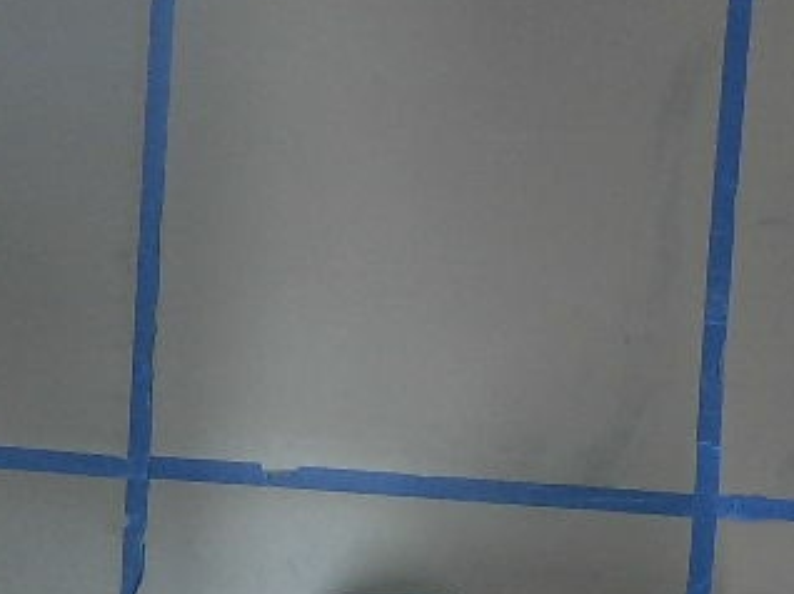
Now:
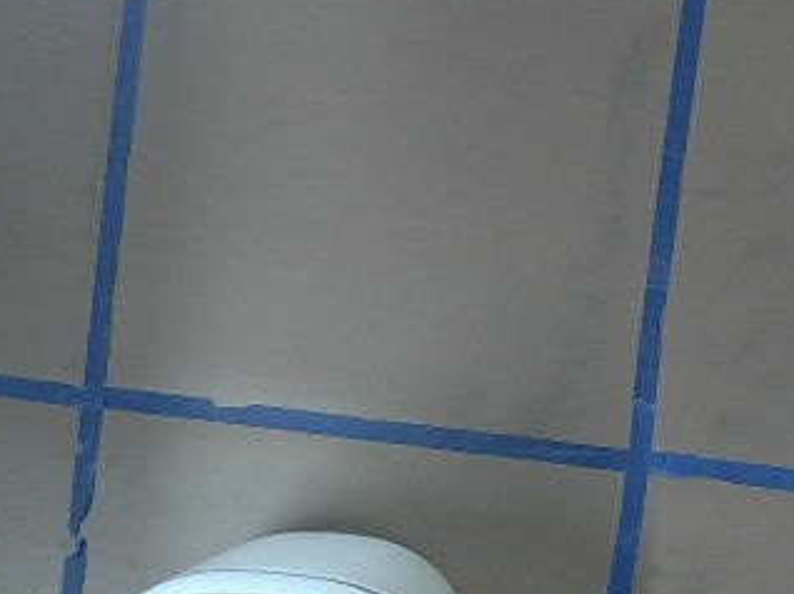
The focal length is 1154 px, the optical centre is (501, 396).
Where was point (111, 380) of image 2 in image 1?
[155, 449]
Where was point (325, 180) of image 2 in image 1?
[364, 232]
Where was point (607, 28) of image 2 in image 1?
[649, 57]
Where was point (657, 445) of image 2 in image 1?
[725, 488]
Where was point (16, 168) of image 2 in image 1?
[47, 237]
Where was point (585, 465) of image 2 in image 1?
[650, 513]
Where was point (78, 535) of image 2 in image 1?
out of view
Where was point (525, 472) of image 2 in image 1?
[588, 524]
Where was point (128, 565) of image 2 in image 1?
out of view
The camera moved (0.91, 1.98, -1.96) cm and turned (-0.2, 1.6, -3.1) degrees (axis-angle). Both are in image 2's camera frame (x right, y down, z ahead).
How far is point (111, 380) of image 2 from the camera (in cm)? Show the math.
Same point in image 1: (155, 449)
Lens distortion: small
With the camera's turn undone = (155, 449) rotated by (0.2, -1.6, 3.1) degrees = (117, 426)
Parallax in y = 426 - 380 = 46 px
Pixels from centre = 426 - 396 = 30 px
Depth = (focal length · move down - pixels from centre · move ahead) / parallax = (1154 · 1.98 - 30 · (-1.96)) / 46 = (2284.92 - (-58.8)) / 46 = 2343.72 / 46 = 51.0 cm
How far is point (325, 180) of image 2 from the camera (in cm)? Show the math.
Same point in image 1: (364, 232)
Lens distortion: small
With the camera's turn undone = (364, 232) rotated by (0.2, -1.6, 3.1) degrees = (340, 219)
Parallax in y = 219 - 180 = 39 px
Pixels from centre = 219 - 396 = -177 px
Depth = (focal length · move down - pixels from centre · move ahead) / parallax = (1154 · 1.98 - (-177) · (-1.96)) / 39 = (2284.92 - 346.92) / 39 = 1938 / 39 = 49.7 cm
